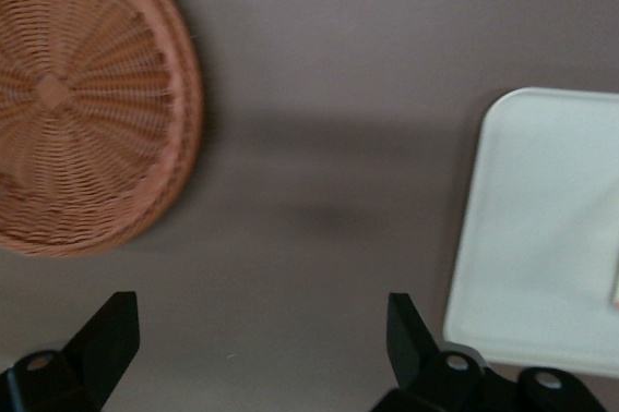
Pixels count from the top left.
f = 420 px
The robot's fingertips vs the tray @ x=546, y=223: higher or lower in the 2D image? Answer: Lower
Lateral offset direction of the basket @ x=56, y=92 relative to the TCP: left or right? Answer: Left
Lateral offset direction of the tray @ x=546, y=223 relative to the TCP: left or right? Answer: Right
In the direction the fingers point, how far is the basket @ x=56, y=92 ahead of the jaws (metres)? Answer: 0.240 metres
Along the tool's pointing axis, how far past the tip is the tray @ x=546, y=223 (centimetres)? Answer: 21.5 centimetres
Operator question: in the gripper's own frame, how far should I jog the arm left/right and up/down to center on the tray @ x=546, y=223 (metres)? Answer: Right: 0.240 metres, down: 0.040 metres
